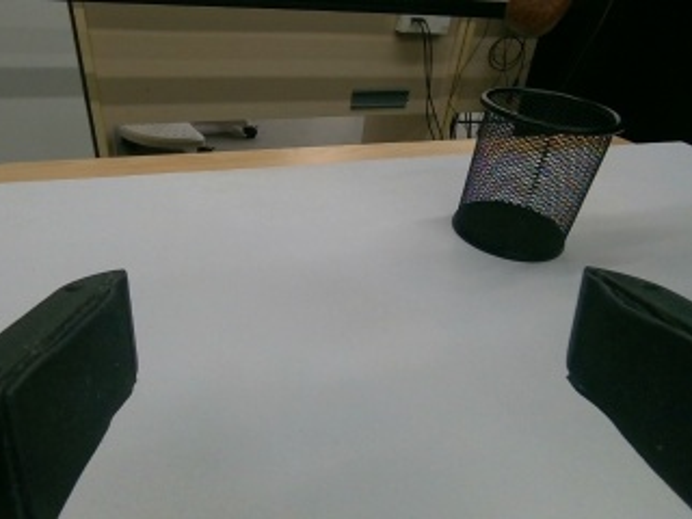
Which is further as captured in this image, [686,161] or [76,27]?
[76,27]

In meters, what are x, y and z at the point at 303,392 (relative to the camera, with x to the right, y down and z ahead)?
(-0.020, 0.063, 0.220)

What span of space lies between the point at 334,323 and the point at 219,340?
6.4cm

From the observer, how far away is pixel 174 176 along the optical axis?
395 mm

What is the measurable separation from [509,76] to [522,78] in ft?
0.175

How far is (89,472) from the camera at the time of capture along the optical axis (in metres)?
0.172

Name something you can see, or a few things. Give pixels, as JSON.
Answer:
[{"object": "mesh cup", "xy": [535, 171]}]

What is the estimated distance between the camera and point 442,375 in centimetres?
24.1

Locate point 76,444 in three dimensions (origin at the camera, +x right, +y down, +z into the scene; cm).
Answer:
(-4.2, 2.9, 6.8)

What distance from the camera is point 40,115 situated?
3.811 feet

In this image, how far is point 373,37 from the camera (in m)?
1.451

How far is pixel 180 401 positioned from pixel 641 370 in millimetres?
181

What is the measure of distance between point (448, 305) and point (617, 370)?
0.205 metres

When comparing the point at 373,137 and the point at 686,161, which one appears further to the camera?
the point at 373,137

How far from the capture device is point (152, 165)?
45.6cm

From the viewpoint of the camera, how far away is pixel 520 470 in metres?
0.202

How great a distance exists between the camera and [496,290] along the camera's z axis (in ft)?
1.015

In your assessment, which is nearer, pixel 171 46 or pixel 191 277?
pixel 191 277
